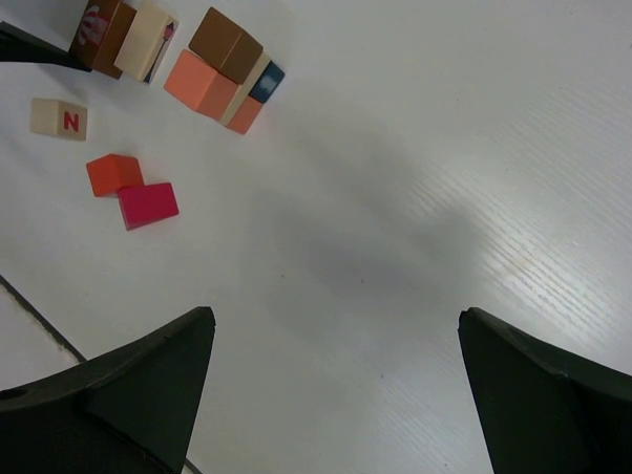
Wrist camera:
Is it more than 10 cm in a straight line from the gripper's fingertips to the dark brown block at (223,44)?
Yes

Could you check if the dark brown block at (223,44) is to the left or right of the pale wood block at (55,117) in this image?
Right

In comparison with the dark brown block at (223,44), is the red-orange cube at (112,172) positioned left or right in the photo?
Left

